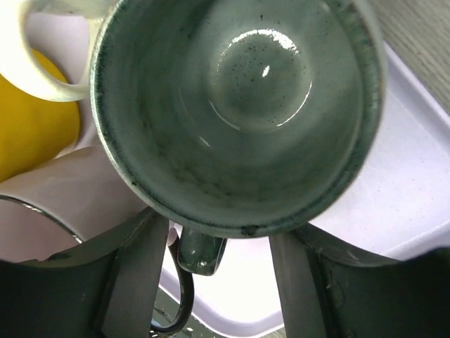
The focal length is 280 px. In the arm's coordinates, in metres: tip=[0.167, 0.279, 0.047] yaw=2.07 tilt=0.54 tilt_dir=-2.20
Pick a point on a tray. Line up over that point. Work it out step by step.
Tray: pixel (392, 214)
Where the gripper would land: (217, 205)
Error right in the image: about 0.099 m
Error up in the image: about -0.013 m
Image right, in the arm's axes = (cos(yaw), sin(yaw)) = (cos(2.07), sin(2.07)) = (-0.479, 0.878)
Image up, in the arm's axes = (-sin(yaw), cos(yaw)) = (-0.878, -0.479)
Move = error right * image right + error up * image up = 0.099 * (-0.479, 0.878) + (-0.013) * (-0.878, -0.479) = (-0.036, 0.093) m
Target = tip + move = (0.167, 0.279) + (-0.036, 0.093) = (0.131, 0.372) m
Length of the move = sqrt((-0.036)^2 + 0.093^2) = 0.100 m
Lined up before moving (within 0.02 m)? 0.100 >= 0.02, so no
